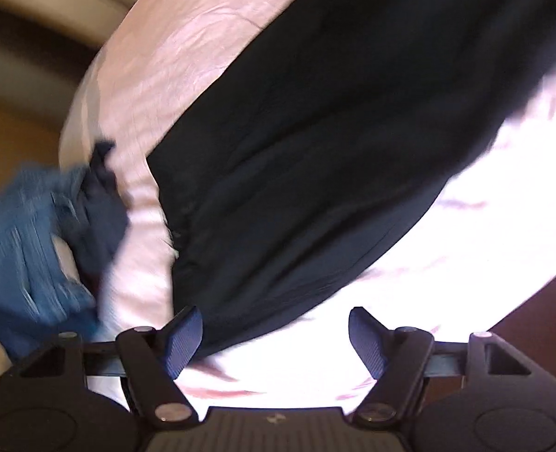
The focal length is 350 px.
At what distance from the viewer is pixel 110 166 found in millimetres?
746

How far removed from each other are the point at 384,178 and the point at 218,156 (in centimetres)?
22.1

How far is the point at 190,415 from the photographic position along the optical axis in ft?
0.197

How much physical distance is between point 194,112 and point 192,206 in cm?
19.0

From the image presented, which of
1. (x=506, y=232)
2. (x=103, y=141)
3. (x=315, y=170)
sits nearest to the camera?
(x=506, y=232)

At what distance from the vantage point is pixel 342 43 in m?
0.320

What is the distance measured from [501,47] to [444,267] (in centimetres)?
19.8

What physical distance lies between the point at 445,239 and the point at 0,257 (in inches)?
25.66

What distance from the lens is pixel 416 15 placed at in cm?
27.9

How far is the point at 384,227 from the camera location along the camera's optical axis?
0.257 m

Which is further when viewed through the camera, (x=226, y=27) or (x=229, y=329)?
(x=226, y=27)

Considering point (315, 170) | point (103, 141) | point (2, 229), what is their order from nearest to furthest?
point (315, 170) < point (2, 229) < point (103, 141)

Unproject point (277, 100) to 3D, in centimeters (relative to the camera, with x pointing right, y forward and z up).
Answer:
(-0.1, 36.0, 13.5)

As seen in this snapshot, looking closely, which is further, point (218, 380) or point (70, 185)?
point (70, 185)

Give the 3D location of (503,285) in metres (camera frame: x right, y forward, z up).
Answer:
(0.184, 0.238, -0.046)

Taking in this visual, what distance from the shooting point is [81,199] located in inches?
22.98

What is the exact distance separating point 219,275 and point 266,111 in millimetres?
182

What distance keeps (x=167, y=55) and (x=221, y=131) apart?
1.492ft

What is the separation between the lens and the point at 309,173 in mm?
314

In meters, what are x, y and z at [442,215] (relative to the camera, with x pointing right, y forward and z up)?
(0.124, 0.244, 0.009)

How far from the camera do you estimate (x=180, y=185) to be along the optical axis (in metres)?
0.463

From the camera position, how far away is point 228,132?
0.418 m

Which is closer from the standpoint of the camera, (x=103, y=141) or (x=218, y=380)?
(x=218, y=380)
